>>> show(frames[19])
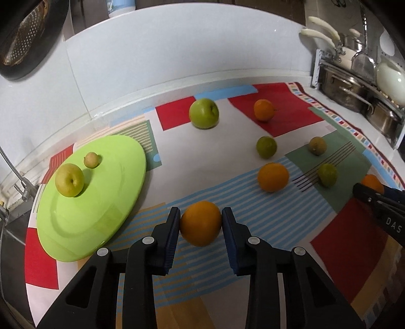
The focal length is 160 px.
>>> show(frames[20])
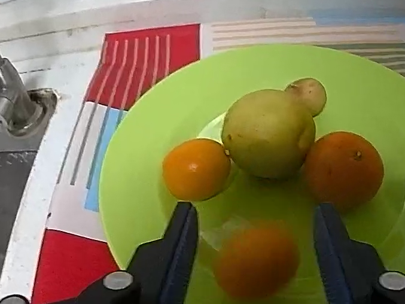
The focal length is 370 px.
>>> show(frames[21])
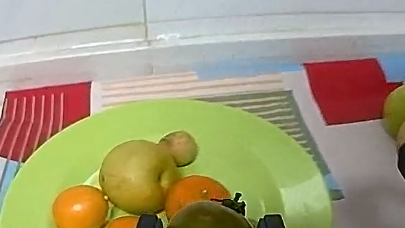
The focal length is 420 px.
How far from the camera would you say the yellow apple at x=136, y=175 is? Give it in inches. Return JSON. {"estimate_in": 10.0}
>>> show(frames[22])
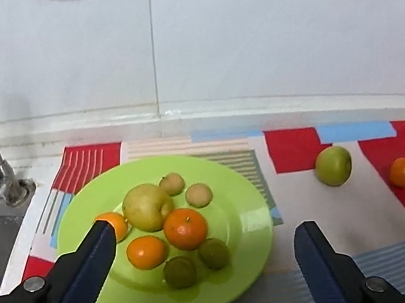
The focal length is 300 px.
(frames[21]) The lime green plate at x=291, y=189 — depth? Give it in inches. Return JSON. {"estimate_in": 11.2}
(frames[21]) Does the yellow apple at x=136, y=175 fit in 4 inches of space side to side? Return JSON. {"estimate": true}
